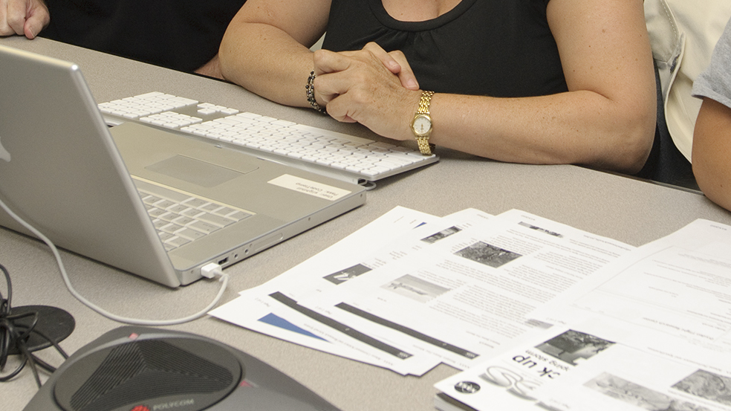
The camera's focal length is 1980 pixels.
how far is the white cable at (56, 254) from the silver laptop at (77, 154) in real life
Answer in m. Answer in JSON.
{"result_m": 0.11}
